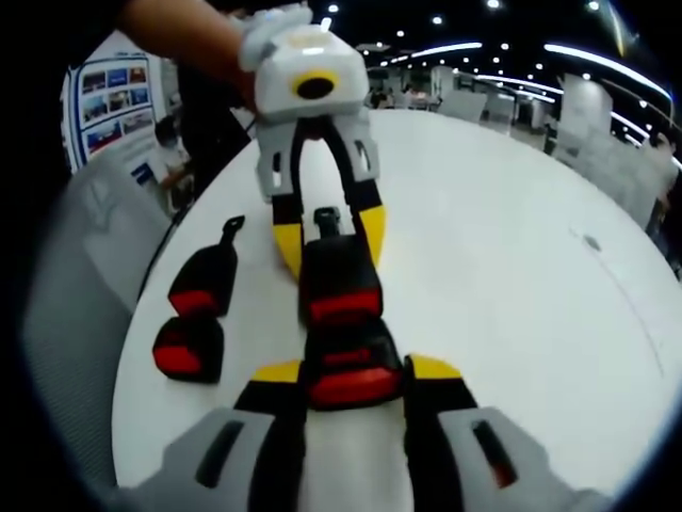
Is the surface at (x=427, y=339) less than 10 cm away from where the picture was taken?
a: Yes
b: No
b: No
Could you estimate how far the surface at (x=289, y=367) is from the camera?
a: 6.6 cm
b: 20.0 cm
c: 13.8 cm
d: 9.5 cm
d: 9.5 cm
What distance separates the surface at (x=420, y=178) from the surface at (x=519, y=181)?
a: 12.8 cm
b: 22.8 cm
b: 22.8 cm
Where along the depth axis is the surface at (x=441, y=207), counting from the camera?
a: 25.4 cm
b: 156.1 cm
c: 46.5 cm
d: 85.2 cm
a: 25.4 cm
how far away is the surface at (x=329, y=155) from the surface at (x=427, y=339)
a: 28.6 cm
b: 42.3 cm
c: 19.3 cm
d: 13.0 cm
b: 42.3 cm
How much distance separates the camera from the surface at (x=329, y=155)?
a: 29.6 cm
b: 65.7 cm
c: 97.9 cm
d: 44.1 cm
d: 44.1 cm
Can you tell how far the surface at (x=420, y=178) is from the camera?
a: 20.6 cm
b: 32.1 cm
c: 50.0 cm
b: 32.1 cm
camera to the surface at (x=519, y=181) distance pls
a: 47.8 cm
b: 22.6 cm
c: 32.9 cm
c: 32.9 cm
